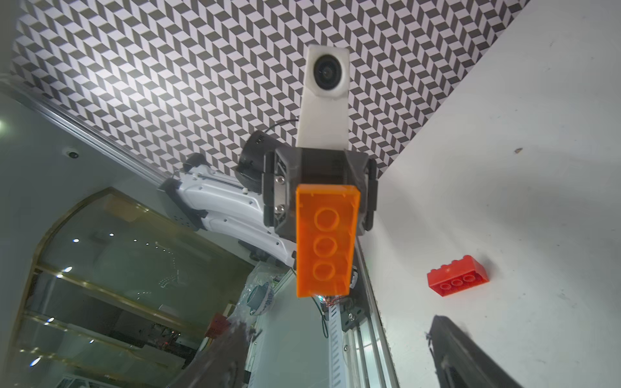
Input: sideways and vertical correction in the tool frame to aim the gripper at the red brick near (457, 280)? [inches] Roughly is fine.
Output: Right: 6 inches, then down: 4 inches.
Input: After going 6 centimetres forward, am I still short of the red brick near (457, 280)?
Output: Yes.
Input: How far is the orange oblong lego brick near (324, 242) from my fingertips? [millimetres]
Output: 39 millimetres.
